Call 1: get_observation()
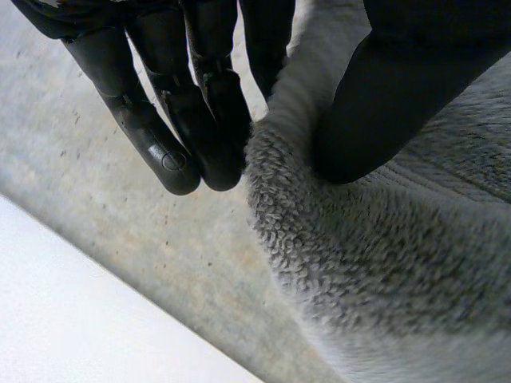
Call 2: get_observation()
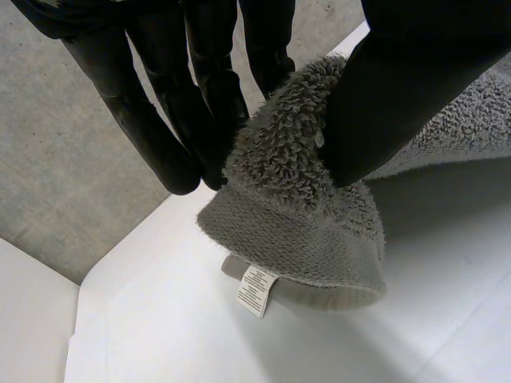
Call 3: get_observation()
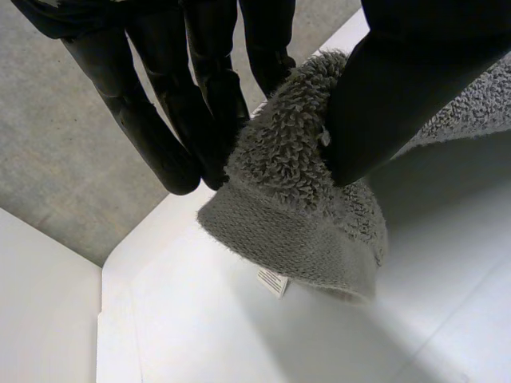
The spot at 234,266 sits 37.0cm from the camera.
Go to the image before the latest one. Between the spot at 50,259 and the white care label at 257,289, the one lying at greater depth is the spot at 50,259.
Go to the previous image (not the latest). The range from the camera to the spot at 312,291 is 27.7cm.
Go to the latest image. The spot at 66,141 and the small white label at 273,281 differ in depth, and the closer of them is the small white label at 273,281.
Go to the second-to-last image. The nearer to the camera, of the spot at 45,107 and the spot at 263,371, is the spot at 263,371.
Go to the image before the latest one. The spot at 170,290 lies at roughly 40.8cm from the camera.
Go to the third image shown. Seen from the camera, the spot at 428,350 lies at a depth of 20.0cm.
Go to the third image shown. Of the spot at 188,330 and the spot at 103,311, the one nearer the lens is the spot at 188,330.
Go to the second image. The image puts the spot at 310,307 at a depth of 26.8cm.
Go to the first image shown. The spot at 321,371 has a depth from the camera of 56.2cm.
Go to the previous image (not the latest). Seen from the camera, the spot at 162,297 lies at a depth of 40.7cm.
